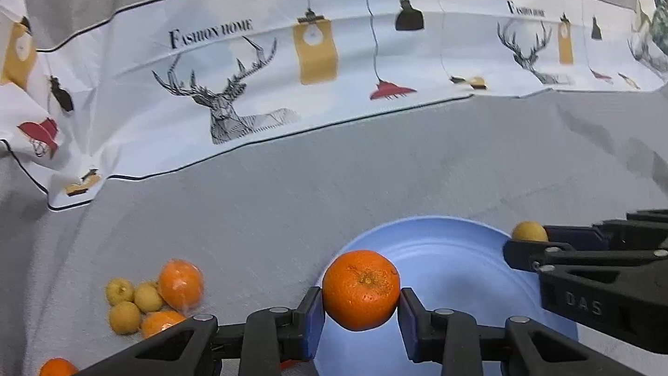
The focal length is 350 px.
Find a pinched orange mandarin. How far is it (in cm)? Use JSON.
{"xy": [361, 290], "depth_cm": 14.0}
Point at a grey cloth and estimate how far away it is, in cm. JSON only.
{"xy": [280, 217], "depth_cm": 32.6}
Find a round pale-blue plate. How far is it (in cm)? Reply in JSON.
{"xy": [466, 245], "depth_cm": 29.2}
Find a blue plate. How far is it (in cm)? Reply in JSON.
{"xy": [447, 259], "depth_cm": 28.6}
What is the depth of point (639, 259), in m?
0.12
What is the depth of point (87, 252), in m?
0.27
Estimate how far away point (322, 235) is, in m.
0.31
